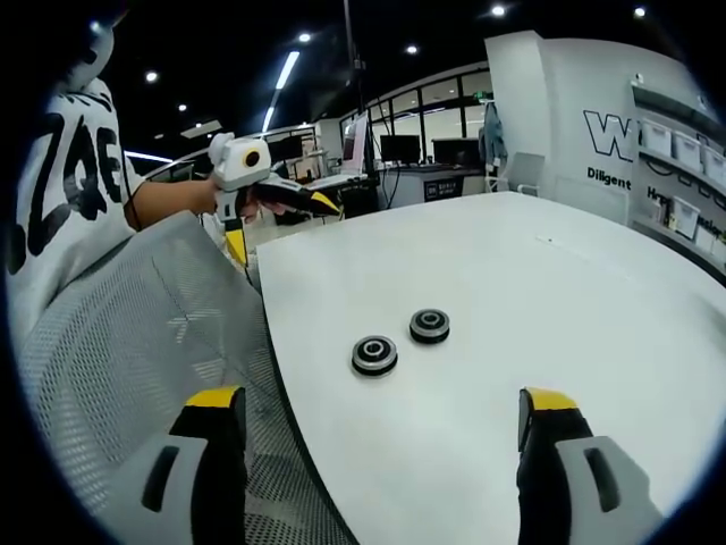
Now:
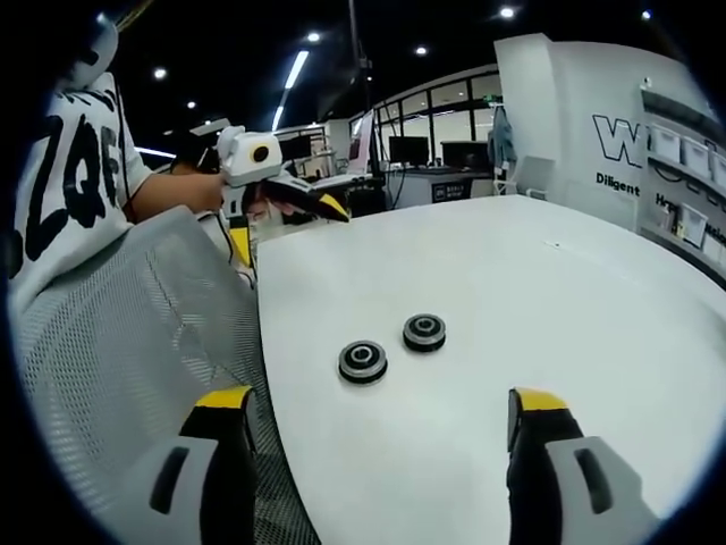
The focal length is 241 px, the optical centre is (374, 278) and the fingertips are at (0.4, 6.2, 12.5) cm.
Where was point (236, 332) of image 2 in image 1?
[244, 332]
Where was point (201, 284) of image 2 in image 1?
[209, 287]
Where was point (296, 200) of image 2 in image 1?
[287, 199]
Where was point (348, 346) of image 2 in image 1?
[361, 341]
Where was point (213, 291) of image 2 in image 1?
[220, 292]
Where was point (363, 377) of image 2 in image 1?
[375, 369]
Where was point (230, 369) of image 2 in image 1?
[240, 368]
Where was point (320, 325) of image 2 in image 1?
[328, 322]
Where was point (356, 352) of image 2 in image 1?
[368, 346]
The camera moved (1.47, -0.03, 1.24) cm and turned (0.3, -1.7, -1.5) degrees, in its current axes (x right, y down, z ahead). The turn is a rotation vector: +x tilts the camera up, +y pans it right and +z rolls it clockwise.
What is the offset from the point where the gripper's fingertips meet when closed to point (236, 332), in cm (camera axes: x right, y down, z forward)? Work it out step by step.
In image 1: (244, 332)
Lens distortion: too large to triangulate
Depth by eye ≈ 25.3 cm
Right of the camera ≈ -16.7 cm
Down from the camera ≈ 6.5 cm
Offset = (right, down, depth) - fingertips = (-16.7, 6.5, 25.3) - (0.4, 6.2, 12.5) = (-17.1, 0.3, 12.8) cm
Would closing now pinch that exact spot? no
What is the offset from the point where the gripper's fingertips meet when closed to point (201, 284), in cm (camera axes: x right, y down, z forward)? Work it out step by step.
In image 1: (209, 287)
Lens distortion: too large to triangulate
Depth by eye ≈ 23.9 cm
Right of the camera ≈ -21.2 cm
Down from the camera ≈ 0.7 cm
Offset = (right, down, depth) - fingertips = (-21.2, 0.7, 23.9) - (0.4, 6.2, 12.5) = (-21.6, -5.5, 11.4) cm
Would closing now pinch that exact spot? no
